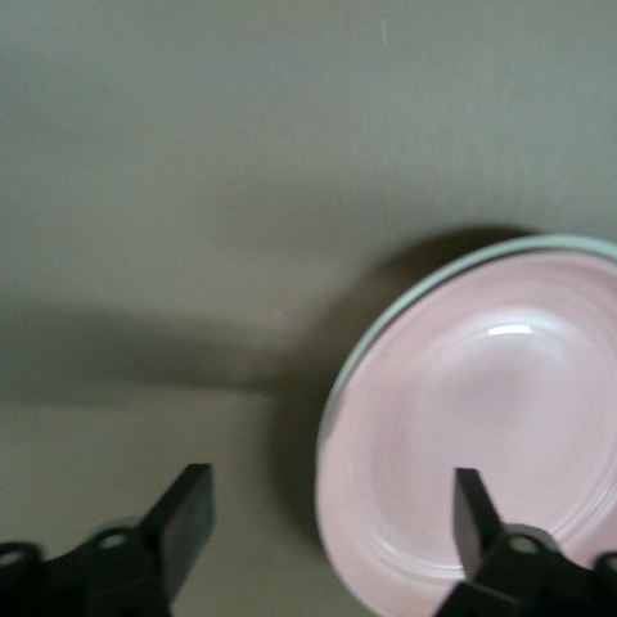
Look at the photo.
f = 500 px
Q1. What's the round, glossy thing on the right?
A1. It's a shallow dish, like a plate or bowl, seemingly stacked on another one.

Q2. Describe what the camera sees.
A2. A pink dish with a pale green rim showing along one edge sits on a plain greyish surface, with two dark gripper fingers at the bottom of the view.

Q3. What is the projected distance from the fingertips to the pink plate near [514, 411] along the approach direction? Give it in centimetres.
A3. 7.0 cm

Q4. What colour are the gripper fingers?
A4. They're black.

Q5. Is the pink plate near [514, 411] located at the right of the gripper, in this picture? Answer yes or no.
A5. yes

